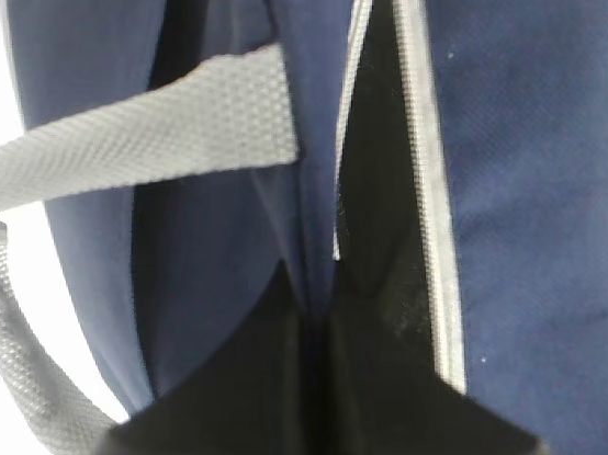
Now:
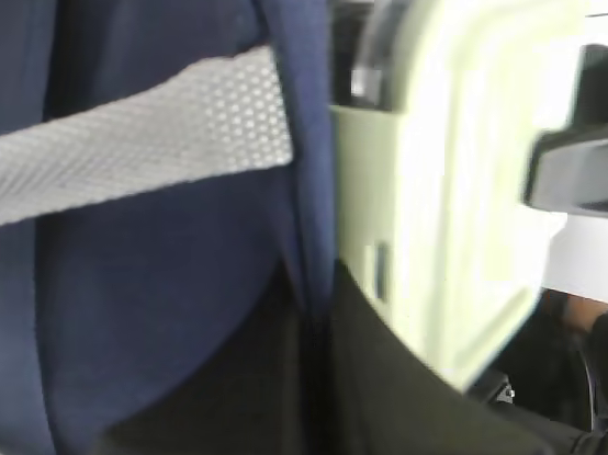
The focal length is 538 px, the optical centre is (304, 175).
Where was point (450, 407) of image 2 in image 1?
on the gripper
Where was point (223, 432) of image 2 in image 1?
on the gripper
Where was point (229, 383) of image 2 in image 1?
on the gripper
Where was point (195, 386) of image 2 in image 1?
on the gripper
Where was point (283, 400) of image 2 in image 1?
on the gripper
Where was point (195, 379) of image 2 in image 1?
on the gripper
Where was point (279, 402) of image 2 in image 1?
on the gripper
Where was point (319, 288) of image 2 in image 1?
on the gripper
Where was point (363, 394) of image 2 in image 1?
on the gripper
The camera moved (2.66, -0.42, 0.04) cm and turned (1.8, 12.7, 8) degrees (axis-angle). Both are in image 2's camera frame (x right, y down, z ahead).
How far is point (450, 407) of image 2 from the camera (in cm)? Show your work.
Same point in image 1: it moves with the camera, so can't triangulate
Estimated depth ≈ 6.6 cm
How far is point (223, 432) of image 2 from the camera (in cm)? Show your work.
Same point in image 1: it moves with the camera, so can't triangulate
Estimated depth ≈ 5.7 cm
